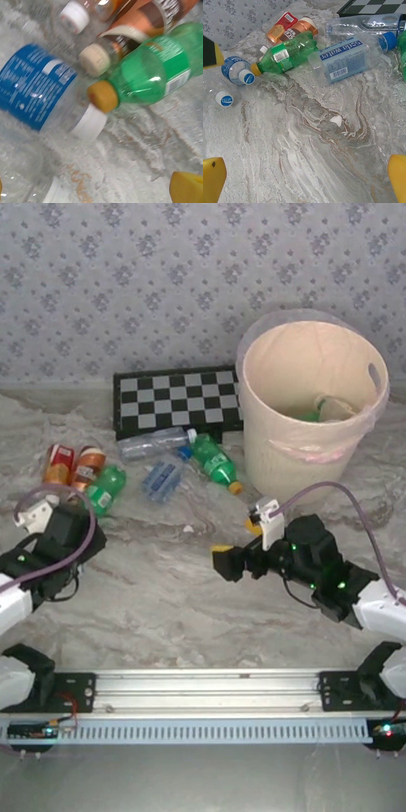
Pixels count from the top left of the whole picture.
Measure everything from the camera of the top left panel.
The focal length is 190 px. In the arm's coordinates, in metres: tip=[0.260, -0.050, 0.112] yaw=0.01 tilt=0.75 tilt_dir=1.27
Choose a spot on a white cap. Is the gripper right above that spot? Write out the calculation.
White cap: pixel (53, 202)
Going straight down, the gripper lands at: (58, 173)
Gap right in the picture ≈ -0.008 m
Gap up in the picture ≈ -0.017 m
Picture right, in the arm's axes = (cos(yaw), sin(yaw)) = (cos(0.01), sin(0.01)) = (1.000, 0.010)
Picture up, in the arm's axes = (-sin(yaw), cos(yaw)) = (-0.010, 1.000)
Move = gap right * picture right + gap up * picture up = -0.008 * (1.000, 0.010) + (-0.017) * (-0.010, 1.000) = (-0.008, -0.017) m
New position = tip + move = (0.260, -0.050) + (-0.008, -0.017) = (0.252, -0.067) m
Length of the move = sqrt((-0.008)^2 + (-0.017)^2) = 0.019 m
Lined up (within 0.02 m)? 0.019 < 0.02, so yes
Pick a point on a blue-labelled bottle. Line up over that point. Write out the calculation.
Blue-labelled bottle: pixel (35, 89)
Going straight down, the gripper lands at: (58, 173)
Gap right in the picture ≈ -0.027 m
Gap up in the picture ≈ 0.060 m
Picture right, in the arm's axes = (cos(yaw), sin(yaw)) = (cos(0.01), sin(0.01)) = (1.000, 0.010)
Picture up, in the arm's axes = (-sin(yaw), cos(yaw)) = (-0.010, 1.000)
Move = gap right * picture right + gap up * picture up = -0.027 * (1.000, 0.010) + 0.060 * (-0.010, 1.000) = (-0.028, 0.060) m
New position = tip + move = (0.260, -0.050) + (-0.028, 0.060) = (0.232, 0.010) m
Length of the move = sqrt((-0.028)^2 + 0.060^2) = 0.066 m
Lined up to begin with (within 0.02 m)? 0.066 >= 0.02, so no
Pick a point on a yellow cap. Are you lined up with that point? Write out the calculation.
Yellow cap: pixel (103, 96)
Going straight down, the gripper lands at: (58, 173)
Gap right in the picture ≈ 0.032 m
Gap up in the picture ≈ 0.068 m
Picture right, in the arm's axes = (cos(yaw), sin(yaw)) = (cos(0.01), sin(0.01)) = (1.000, 0.010)
Picture up, in the arm's axes = (-sin(yaw), cos(yaw)) = (-0.010, 1.000)
Move = gap right * picture right + gap up * picture up = 0.032 * (1.000, 0.010) + 0.068 * (-0.010, 1.000) = (0.031, 0.068) m
New position = tip + move = (0.260, -0.050) + (0.031, 0.068) = (0.291, 0.018) m
Length of the move = sqrt(0.031^2 + 0.068^2) = 0.075 m
Lined up (within 0.02 m)? 0.075 >= 0.02, so no
